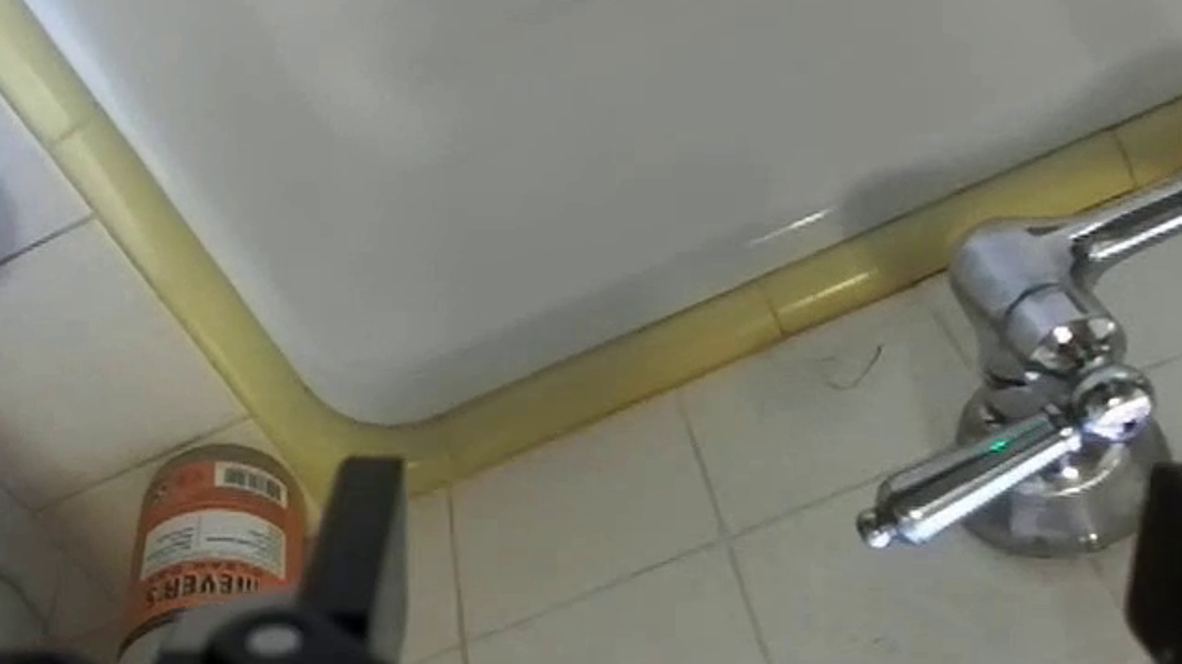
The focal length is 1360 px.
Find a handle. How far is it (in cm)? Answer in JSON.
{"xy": [971, 473], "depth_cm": 35.8}
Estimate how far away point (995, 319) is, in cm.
39.5
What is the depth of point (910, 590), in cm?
45.8
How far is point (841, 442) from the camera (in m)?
0.519
